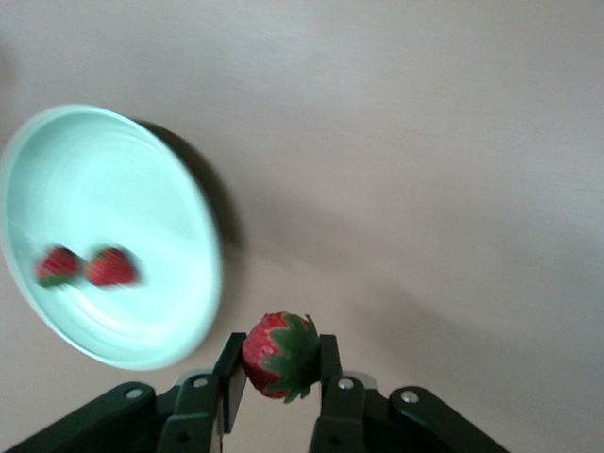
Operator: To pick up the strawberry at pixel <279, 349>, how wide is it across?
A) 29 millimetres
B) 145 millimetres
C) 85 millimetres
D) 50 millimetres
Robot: A
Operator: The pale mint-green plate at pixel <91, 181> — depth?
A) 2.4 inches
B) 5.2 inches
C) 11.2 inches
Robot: C
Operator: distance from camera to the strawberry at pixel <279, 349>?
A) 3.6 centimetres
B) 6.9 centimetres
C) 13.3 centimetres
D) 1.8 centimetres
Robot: C
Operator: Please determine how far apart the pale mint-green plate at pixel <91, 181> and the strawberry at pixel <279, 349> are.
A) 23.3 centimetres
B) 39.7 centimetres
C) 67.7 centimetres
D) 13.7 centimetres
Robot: A
